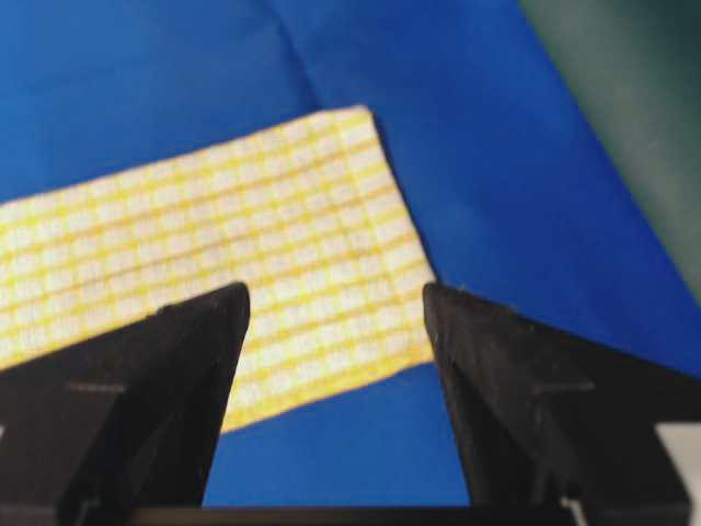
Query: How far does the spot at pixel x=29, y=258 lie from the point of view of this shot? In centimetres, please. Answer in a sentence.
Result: The estimated depth of the spot at pixel x=29, y=258 from the camera is 32.8 centimeters.
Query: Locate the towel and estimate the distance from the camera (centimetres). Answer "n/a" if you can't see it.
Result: x=218, y=218, 33.9 centimeters
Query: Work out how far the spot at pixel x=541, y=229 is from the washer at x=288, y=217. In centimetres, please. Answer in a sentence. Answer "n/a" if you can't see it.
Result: n/a
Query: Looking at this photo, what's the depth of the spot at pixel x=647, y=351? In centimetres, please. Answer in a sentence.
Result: The distance from the camera to the spot at pixel x=647, y=351 is 31.8 centimeters.
